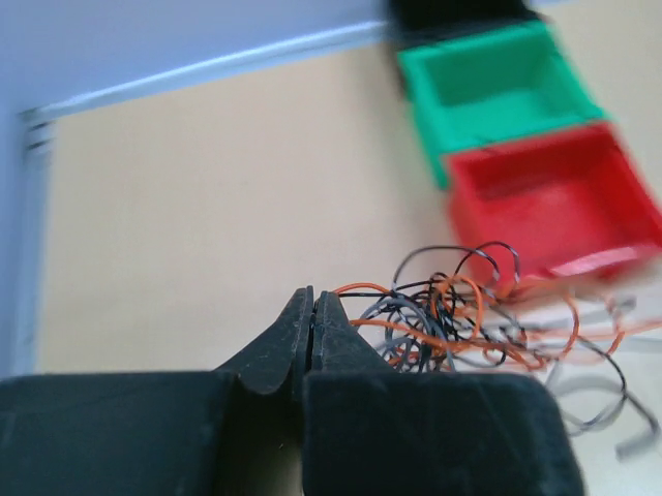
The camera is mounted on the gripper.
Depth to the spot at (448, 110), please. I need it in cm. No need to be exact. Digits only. 44
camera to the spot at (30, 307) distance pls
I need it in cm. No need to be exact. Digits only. 40
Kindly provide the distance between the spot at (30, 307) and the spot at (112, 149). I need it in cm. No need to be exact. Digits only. 19
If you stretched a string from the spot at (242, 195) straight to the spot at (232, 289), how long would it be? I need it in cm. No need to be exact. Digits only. 10
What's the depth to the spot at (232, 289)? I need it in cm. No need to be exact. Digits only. 38
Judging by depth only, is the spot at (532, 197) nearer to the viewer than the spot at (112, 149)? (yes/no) yes
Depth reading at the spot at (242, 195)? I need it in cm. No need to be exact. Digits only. 42
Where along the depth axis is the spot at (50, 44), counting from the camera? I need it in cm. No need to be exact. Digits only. 45
